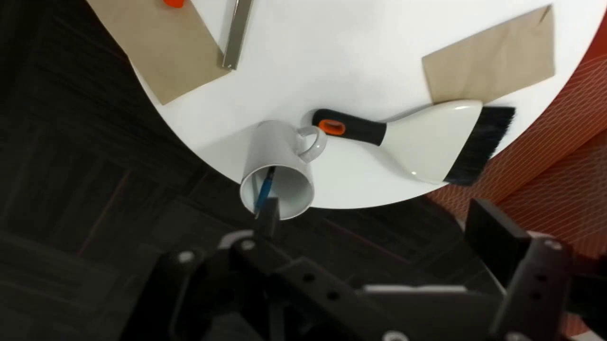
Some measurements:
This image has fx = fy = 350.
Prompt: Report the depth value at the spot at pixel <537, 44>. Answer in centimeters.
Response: About 45.8 cm.

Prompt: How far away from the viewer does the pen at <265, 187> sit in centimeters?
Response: 42.8 cm.

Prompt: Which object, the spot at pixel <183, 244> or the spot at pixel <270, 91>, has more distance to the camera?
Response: I think the spot at pixel <183, 244>.

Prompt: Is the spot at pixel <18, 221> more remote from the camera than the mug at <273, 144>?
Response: yep

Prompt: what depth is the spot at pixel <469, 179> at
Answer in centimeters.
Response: 58.4 cm or so.

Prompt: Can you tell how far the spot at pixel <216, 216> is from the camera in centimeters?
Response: Maybe 158.0 cm.

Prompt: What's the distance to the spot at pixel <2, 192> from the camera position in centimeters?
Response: 140.0 cm, roughly.

